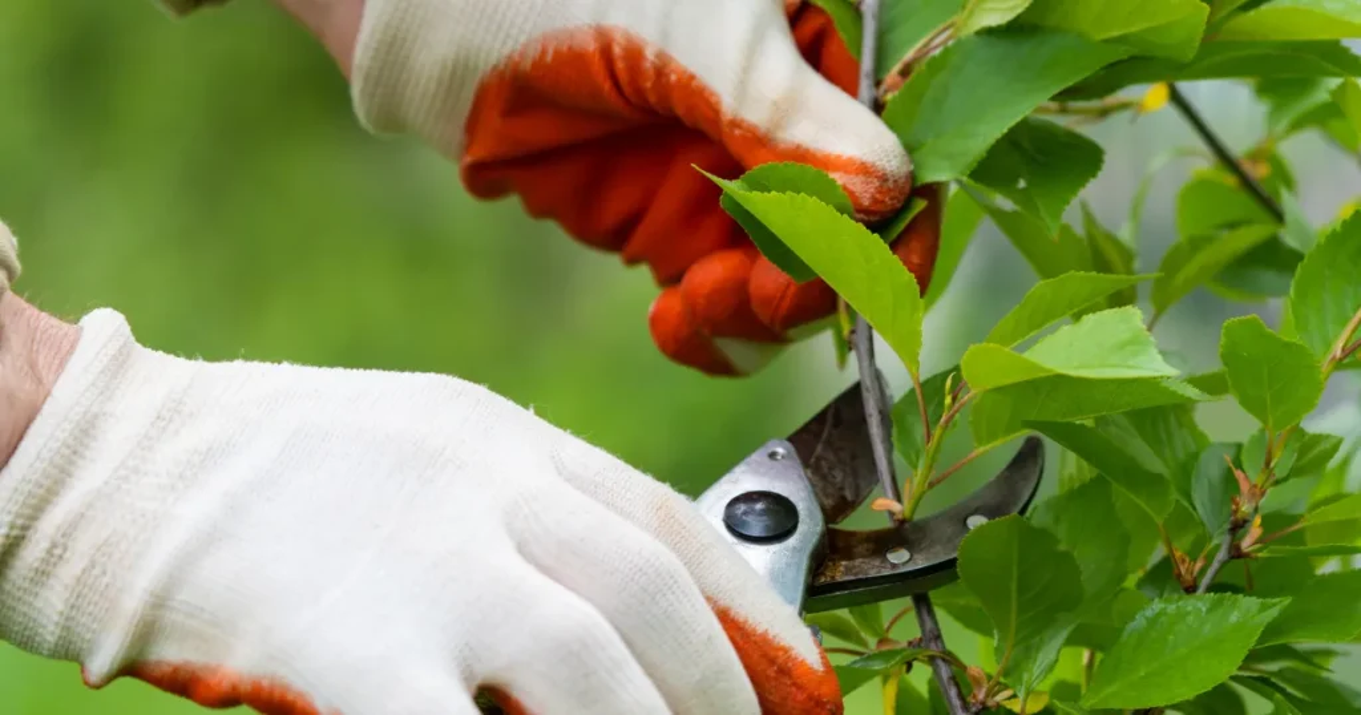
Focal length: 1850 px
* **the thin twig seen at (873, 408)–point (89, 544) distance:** 19.2 centimetres.
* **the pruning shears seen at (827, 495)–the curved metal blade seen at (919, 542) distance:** 4.2 centimetres.
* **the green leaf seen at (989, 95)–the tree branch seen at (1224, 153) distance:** 19.0 centimetres.
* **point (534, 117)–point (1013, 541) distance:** 24.1 centimetres.
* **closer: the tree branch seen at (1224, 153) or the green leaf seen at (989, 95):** The green leaf.
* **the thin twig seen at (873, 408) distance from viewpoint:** 46.7 centimetres.
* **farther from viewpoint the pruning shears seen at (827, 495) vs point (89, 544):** The pruning shears seen at (827, 495).
